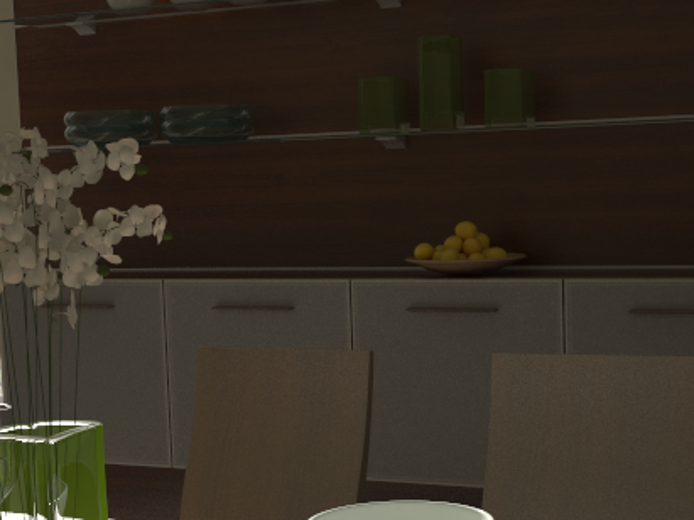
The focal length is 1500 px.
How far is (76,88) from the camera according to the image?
494cm

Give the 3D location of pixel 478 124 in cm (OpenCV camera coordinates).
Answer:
(38, -39, 433)

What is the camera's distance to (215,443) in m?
2.73

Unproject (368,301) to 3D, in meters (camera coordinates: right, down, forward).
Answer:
(0.06, 0.12, 4.14)

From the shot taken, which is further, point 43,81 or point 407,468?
point 43,81

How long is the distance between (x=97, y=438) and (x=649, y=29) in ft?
8.89

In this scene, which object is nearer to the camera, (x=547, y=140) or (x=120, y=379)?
(x=547, y=140)

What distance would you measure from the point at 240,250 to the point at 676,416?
2.48 m

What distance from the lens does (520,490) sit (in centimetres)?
246

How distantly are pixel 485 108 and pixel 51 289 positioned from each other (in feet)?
8.37

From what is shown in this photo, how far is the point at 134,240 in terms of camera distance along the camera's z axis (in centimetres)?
488

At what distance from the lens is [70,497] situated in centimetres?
172

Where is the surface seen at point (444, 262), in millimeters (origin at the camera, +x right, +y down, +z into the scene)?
(263, 8, 4026)

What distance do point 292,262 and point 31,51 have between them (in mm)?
1182

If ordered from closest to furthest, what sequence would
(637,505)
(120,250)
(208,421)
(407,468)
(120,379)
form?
1. (637,505)
2. (208,421)
3. (407,468)
4. (120,379)
5. (120,250)

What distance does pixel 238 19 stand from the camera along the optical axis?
4.66 metres

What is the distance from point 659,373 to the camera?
241 centimetres

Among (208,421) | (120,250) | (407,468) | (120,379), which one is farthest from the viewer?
(120,250)

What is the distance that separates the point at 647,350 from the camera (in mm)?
3808

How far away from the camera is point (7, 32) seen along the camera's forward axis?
5.10 meters

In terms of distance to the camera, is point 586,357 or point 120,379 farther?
point 120,379

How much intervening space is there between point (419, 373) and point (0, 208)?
2520 mm

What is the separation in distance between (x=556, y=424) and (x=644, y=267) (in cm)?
176
